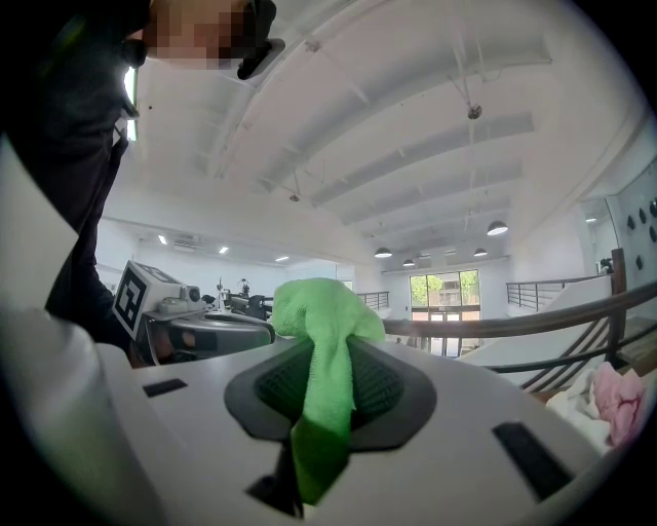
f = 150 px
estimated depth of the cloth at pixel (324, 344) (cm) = 10
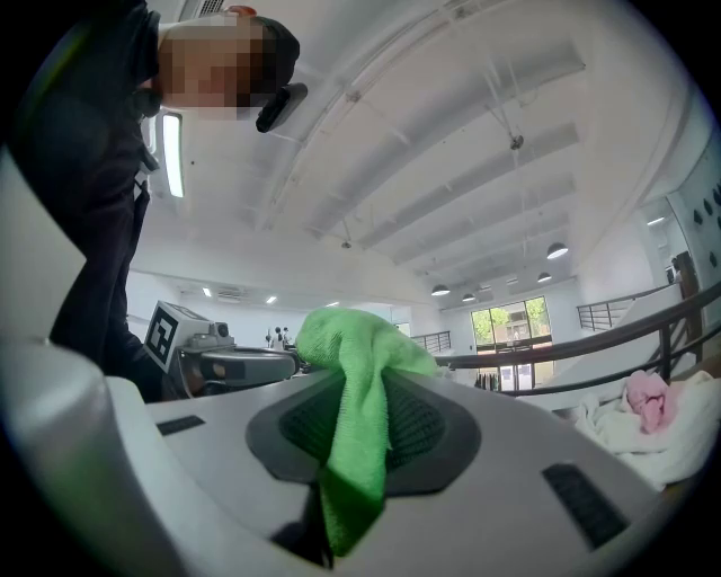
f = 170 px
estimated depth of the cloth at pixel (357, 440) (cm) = 8
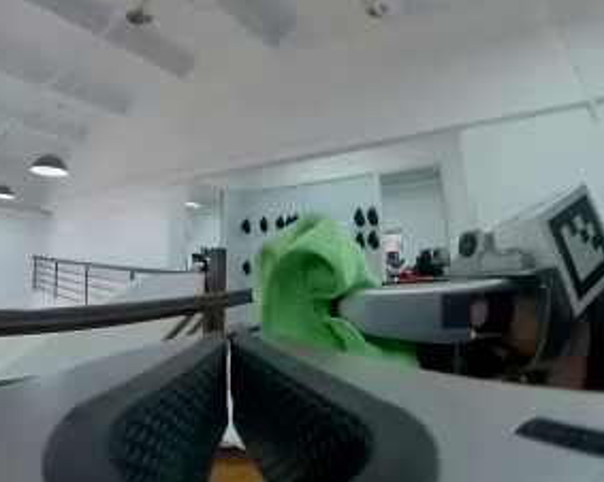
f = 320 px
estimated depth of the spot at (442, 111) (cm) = 256
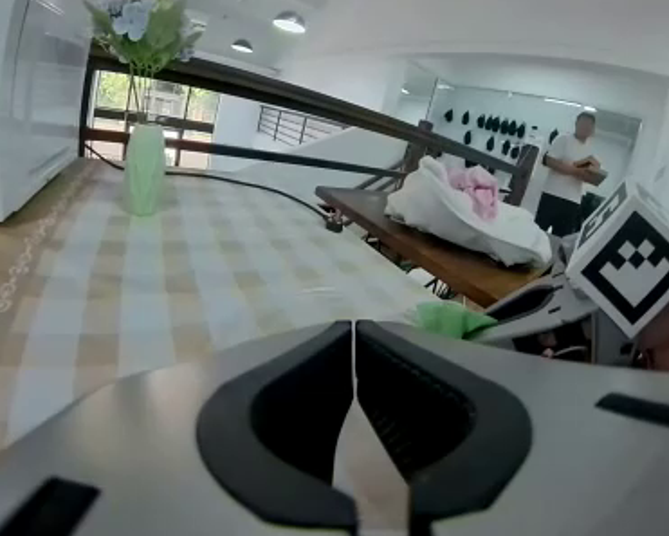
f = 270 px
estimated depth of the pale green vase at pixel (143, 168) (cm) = 30
